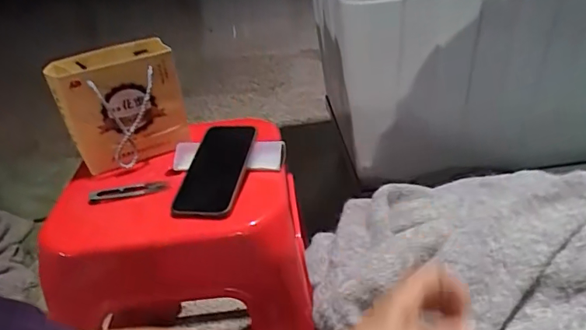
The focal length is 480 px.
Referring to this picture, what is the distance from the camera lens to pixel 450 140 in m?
1.09

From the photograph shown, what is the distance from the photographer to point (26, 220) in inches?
51.24

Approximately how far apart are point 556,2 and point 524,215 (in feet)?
1.40

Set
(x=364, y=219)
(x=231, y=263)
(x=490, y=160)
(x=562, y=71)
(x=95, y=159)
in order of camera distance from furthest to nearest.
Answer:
(x=490, y=160), (x=562, y=71), (x=364, y=219), (x=95, y=159), (x=231, y=263)

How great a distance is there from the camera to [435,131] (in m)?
1.08

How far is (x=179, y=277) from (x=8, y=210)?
1.01 meters

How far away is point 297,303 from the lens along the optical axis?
569 mm

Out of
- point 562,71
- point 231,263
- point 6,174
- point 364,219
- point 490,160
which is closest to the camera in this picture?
point 231,263

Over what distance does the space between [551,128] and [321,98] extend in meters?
0.83

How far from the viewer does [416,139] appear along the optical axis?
110.1 centimetres

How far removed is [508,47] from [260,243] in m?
0.62

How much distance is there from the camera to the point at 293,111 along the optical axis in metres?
1.80

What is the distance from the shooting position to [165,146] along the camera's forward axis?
681mm

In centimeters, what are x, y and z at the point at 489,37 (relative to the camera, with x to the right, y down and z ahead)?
(35.1, -22.8, 85.7)

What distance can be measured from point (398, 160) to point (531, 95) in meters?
0.32

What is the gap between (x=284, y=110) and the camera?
181.0cm

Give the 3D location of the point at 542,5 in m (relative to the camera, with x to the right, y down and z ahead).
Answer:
(0.425, -0.271, 0.815)

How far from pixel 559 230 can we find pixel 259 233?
37.0cm

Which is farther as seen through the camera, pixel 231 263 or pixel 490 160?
pixel 490 160

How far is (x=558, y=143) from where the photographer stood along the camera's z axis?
41.32 inches

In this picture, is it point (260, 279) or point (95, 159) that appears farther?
point (95, 159)

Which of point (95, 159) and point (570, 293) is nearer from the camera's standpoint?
point (570, 293)

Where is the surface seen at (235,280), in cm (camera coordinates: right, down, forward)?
(-6.8, 13.5, 55.9)
